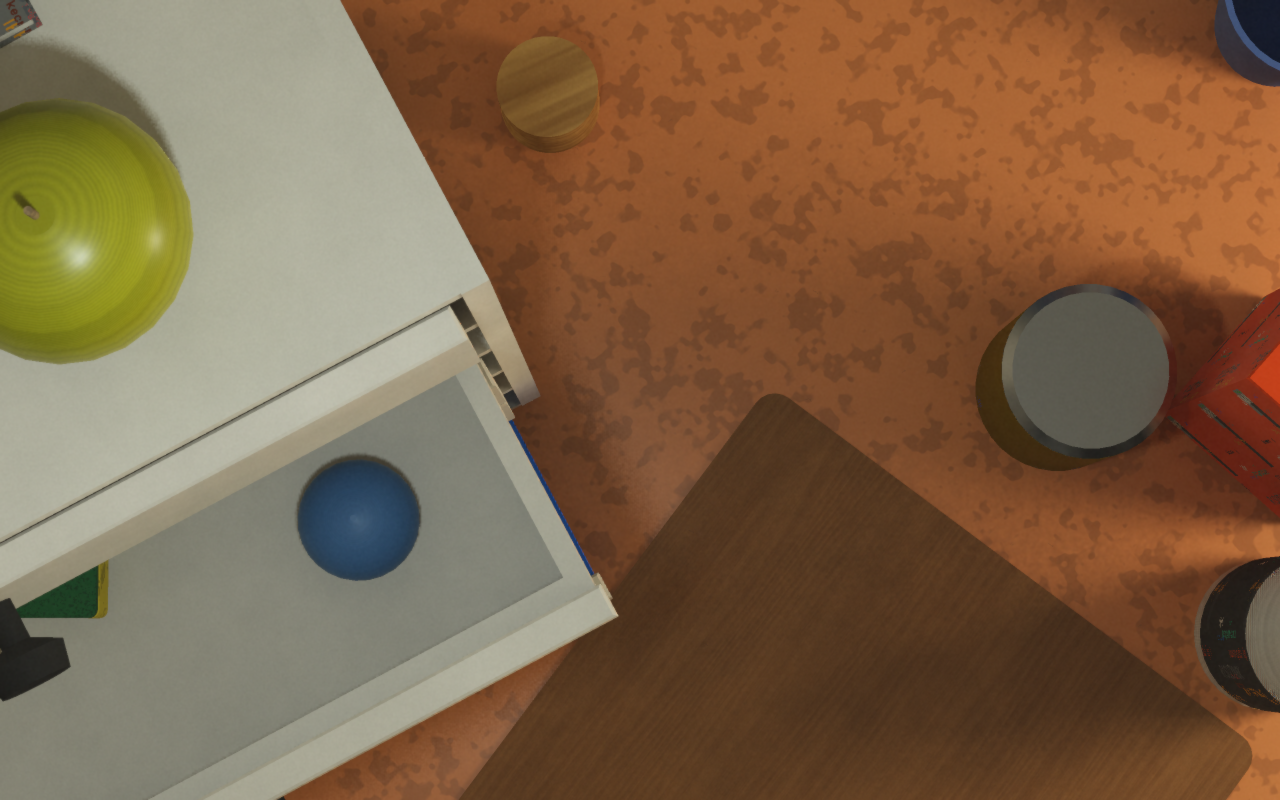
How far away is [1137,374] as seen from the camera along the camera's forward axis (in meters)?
1.283

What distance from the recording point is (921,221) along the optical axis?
1399mm

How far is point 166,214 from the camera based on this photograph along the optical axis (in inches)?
34.32

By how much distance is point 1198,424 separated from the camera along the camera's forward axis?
1.347 m

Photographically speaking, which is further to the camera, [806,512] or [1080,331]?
[806,512]

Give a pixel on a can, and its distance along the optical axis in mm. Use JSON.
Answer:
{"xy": [1076, 378], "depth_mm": 1283}

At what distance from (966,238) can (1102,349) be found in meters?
0.134

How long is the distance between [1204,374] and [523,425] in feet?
1.005

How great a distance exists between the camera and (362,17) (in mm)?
1406

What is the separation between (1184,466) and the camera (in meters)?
1.390

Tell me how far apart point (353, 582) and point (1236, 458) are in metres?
0.445

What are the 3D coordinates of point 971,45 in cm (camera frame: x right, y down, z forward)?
(15.2, -16.3, 140.5)

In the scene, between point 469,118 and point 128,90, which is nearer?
point 128,90

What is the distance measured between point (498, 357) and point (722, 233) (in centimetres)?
27.7

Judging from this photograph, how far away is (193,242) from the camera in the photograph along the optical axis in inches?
36.39

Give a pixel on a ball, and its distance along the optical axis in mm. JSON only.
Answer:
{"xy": [358, 520], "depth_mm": 1056}

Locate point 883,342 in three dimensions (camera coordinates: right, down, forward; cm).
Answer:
(11.1, -2.6, 139.5)

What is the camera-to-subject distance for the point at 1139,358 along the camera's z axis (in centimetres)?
128.4

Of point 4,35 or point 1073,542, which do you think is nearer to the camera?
point 4,35
